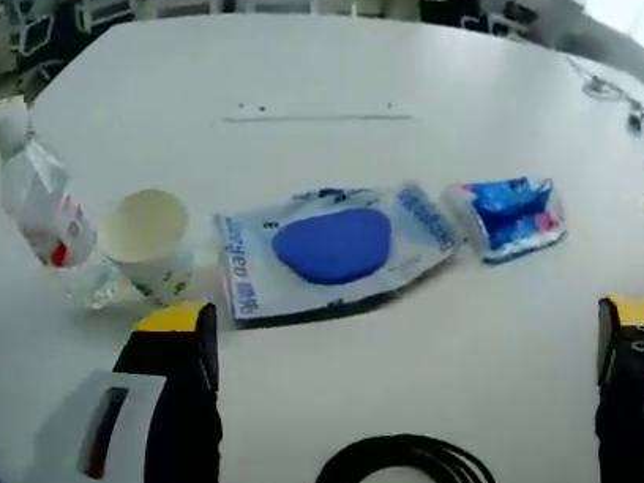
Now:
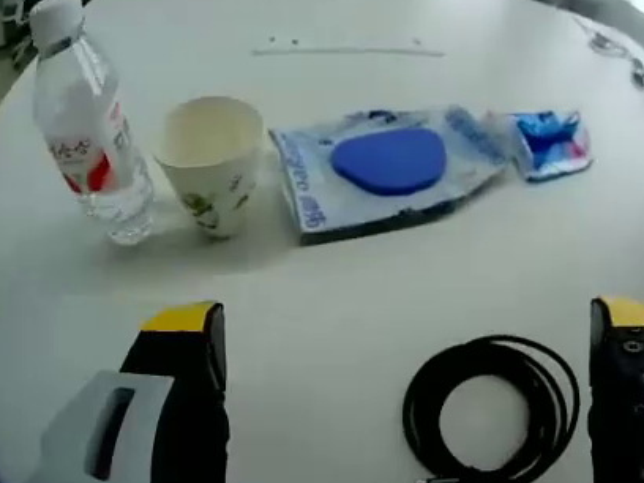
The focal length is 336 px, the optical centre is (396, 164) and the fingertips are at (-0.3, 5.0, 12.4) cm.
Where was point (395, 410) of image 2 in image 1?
out of view
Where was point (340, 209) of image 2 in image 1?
[275, 296]
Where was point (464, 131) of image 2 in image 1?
[416, 211]
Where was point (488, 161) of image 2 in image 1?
[436, 246]
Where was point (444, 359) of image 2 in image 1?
[354, 451]
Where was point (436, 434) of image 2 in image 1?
out of view
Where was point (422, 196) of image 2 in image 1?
[359, 285]
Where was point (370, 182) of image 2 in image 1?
[307, 270]
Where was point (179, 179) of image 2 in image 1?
[119, 267]
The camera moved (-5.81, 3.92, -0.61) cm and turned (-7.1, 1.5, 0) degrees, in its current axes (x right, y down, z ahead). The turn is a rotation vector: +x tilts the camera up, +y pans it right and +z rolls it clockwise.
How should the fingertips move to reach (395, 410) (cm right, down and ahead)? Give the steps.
Match in image 1: out of view, so can't triangulate
Depth ≈ 15.8 cm
Right of the camera ≈ -0.1 cm
Down from the camera ≈ 14.4 cm
Offset = (right, down, depth) - fingertips = (-0.1, 14.4, 15.8) - (-0.3, 5.0, 12.4) = (0.2, 9.4, 3.4) cm
Between the fingers? no
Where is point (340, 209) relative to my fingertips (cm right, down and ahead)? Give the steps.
Match in image 1: (275, 296)
Lens distortion: too large to triangulate
Depth ≈ 24.6 cm
Right of the camera = (x - centre x) · depth / focal length = (340 - 396) · 24.6 / 336 = -4.1 cm
Down from the camera = (y - centre y) · depth / focal length = (209 - 164) · 24.6 / 336 = 3.3 cm
Offset = (right, down, depth) - fingertips = (-4.1, 3.3, 24.6) - (-0.3, 5.0, 12.4) = (-3.8, -1.7, 12.2) cm
Between the fingers? no
